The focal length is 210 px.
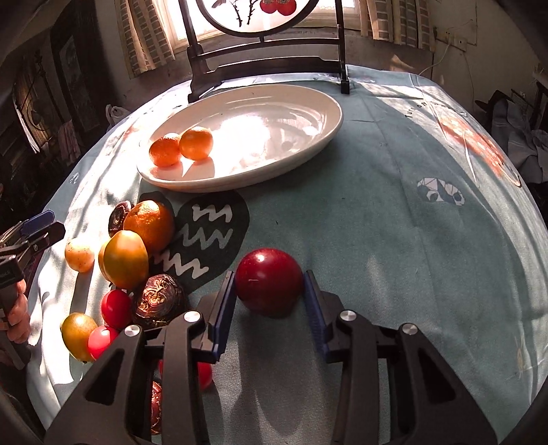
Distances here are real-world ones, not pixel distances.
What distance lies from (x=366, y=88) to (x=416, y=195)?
30.9cm

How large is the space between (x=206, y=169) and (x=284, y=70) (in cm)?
34.4

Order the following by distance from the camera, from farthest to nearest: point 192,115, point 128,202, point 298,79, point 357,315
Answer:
point 298,79 → point 192,115 → point 128,202 → point 357,315

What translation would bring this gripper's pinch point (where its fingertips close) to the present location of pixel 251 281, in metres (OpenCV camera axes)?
(-0.011, -0.006, -0.022)

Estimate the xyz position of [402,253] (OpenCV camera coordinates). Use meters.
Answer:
(0.094, 0.021, 0.129)

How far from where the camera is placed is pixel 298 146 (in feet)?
0.697

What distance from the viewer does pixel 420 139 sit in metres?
0.193

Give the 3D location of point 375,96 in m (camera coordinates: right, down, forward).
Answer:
(0.187, -0.227, 0.295)

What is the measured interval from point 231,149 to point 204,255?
0.431 ft

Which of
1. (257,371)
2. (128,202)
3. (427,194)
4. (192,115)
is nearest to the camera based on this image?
(257,371)

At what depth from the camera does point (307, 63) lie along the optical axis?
14.04 inches

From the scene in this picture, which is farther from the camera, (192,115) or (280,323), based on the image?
(192,115)

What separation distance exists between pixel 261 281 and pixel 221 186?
0.085 m

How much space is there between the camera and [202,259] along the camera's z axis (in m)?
0.154

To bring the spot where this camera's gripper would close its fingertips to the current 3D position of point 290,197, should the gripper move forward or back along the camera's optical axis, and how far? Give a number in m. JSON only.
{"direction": "forward", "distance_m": 0.046}

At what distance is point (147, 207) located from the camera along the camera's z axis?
149mm

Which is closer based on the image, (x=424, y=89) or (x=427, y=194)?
(x=427, y=194)

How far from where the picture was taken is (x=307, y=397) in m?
0.085

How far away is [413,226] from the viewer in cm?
13.9

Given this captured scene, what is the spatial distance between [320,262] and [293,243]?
0.079ft

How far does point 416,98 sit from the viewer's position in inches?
10.75

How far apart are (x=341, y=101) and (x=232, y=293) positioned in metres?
0.343

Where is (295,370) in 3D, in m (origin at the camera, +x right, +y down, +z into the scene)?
(0.013, 0.083, 0.097)

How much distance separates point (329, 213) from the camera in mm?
160

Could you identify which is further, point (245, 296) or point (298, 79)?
point (298, 79)

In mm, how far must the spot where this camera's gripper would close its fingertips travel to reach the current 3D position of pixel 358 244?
66

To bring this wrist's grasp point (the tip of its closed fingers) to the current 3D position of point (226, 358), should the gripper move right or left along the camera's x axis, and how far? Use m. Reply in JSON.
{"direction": "left", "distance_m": 0.028}
